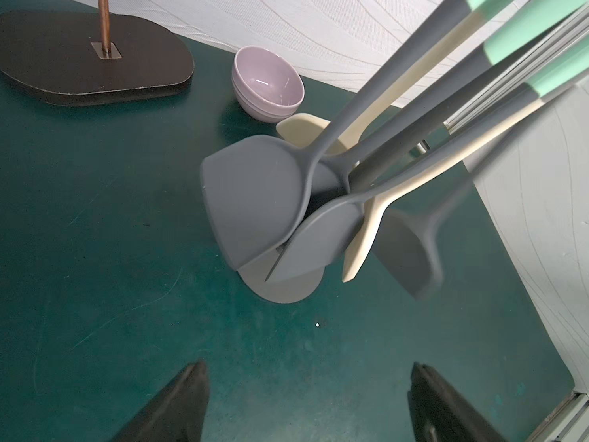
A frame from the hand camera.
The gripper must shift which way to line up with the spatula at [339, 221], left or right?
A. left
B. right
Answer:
B. right
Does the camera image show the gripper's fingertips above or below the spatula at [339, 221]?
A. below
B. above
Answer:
A. below
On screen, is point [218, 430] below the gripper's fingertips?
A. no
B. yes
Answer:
B. yes
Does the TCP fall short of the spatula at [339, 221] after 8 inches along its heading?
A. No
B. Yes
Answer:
A. No
